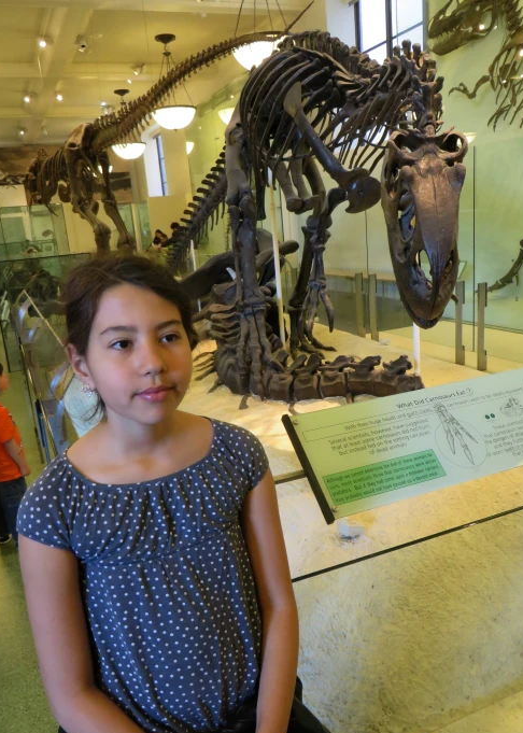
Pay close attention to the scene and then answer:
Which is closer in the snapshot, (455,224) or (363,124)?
(455,224)

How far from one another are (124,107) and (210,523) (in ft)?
20.6

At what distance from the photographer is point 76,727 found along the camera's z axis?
2.80 ft

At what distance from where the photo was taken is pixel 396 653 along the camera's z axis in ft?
6.02

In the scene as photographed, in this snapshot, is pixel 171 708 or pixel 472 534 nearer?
pixel 171 708

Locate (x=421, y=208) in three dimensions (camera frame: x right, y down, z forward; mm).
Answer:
(586, -579, 2188)

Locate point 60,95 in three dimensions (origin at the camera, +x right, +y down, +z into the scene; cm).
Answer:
(-337, -455, 1015)

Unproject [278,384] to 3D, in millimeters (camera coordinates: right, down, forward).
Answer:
(96, 106, 3410)

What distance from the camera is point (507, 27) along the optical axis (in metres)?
5.19

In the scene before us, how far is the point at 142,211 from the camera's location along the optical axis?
34.0ft

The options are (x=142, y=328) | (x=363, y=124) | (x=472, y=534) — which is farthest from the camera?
(x=363, y=124)

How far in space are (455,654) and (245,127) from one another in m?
3.13

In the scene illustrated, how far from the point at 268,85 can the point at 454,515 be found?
2.54 meters

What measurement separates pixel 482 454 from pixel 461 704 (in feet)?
2.53

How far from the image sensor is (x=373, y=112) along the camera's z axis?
2.98 m

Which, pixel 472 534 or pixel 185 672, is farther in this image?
pixel 472 534

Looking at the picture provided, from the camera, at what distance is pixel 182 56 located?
30.4ft

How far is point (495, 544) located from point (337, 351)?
2512mm

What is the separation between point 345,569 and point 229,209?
8.01ft

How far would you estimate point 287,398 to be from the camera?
340cm

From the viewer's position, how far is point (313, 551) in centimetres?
198

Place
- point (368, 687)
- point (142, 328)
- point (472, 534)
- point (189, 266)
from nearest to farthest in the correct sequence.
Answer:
point (142, 328), point (368, 687), point (472, 534), point (189, 266)

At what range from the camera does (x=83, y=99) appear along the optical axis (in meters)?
10.7
